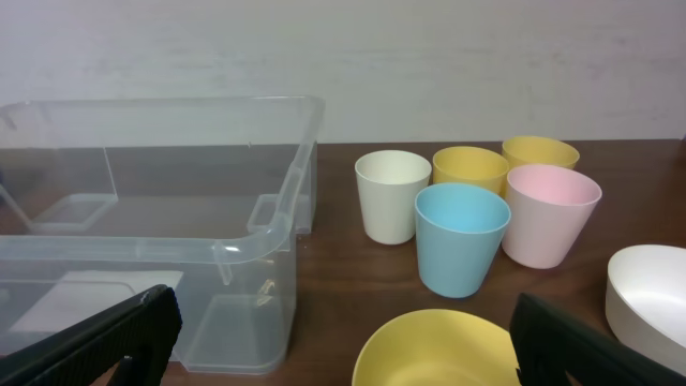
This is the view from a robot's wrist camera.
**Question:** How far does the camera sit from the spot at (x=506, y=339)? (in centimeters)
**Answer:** 22.4 centimeters

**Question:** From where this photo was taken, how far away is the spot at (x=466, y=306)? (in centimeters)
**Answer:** 30.2 centimeters

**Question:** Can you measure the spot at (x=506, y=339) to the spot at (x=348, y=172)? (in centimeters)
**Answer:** 33.9 centimeters

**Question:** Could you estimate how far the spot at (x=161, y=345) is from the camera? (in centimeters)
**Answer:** 9.1 centimeters

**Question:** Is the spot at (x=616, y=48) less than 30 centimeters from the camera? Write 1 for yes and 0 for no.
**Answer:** 0

